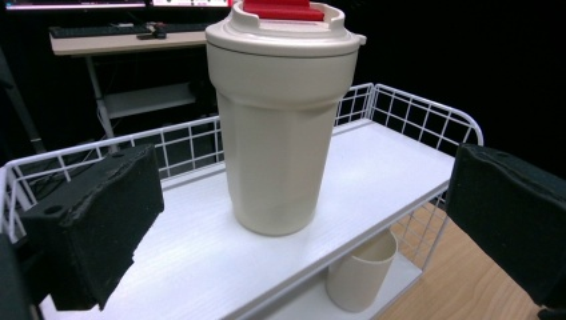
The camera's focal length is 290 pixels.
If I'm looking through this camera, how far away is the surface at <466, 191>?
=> Depth: 8.0 cm.
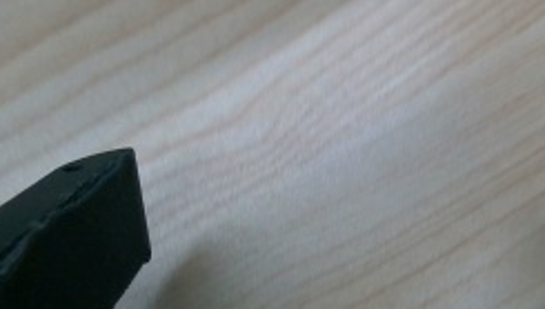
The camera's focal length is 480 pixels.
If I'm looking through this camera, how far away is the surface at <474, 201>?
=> Depth: 10.3 cm.
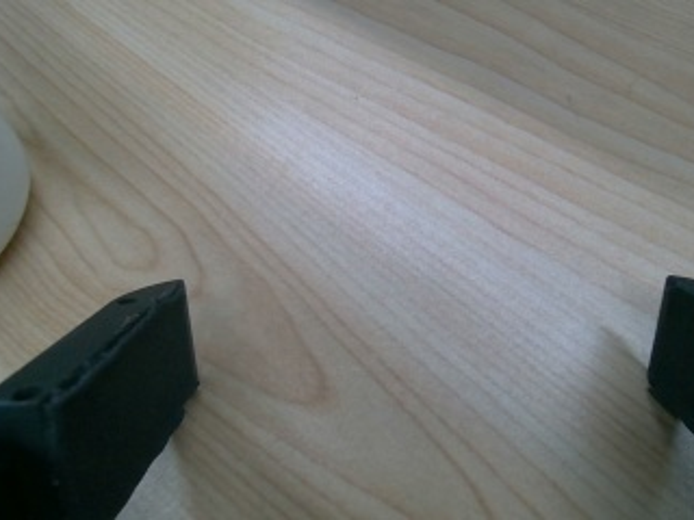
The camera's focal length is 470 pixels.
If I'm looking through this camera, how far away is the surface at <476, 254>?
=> Depth: 10.7 cm.
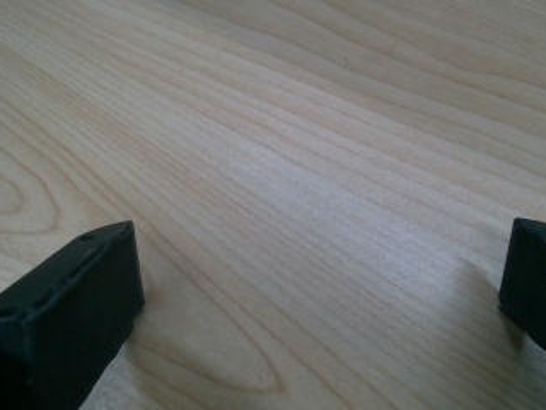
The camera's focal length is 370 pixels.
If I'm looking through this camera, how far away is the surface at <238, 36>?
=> Depth: 14.2 cm.
